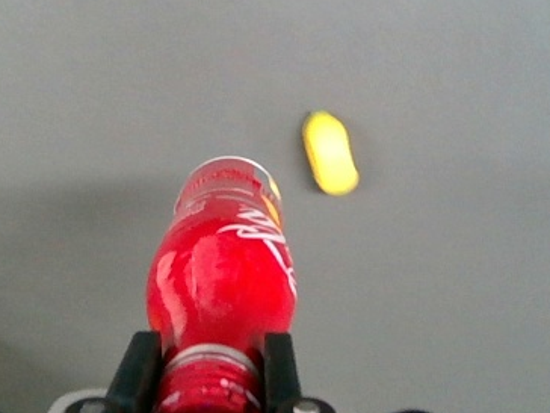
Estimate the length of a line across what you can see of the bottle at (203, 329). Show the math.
True span: about 3.7 cm
Opposite edges: (153, 329), (287, 329)
Span in the image = 287 - 153 = 134 px
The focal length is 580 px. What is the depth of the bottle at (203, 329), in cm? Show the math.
Distance from the camera = focal length * true span / span in the image = 580 * 3.7 / 134 = 16.0 cm
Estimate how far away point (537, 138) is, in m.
0.638
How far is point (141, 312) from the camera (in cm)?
66.8
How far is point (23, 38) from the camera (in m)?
0.589
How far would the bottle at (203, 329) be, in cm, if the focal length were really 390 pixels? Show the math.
Distance from the camera = focal length * true span / span in the image = 390 * 3.7 / 134 = 10.8 cm
